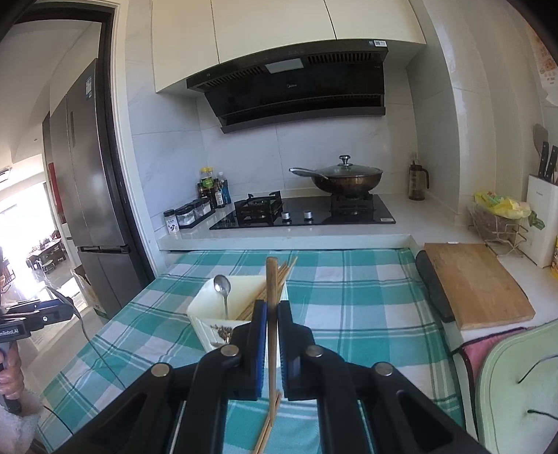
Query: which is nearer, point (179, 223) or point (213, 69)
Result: point (213, 69)
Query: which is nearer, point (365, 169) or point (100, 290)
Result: point (365, 169)
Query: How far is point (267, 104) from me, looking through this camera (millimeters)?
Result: 1014 millimetres or so.
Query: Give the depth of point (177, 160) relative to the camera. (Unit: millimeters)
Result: About 1082 millimetres.
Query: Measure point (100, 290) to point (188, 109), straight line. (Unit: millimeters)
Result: Around 1430 millimetres, point to point.
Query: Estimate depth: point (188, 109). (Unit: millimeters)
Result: 1140 millimetres, roughly.
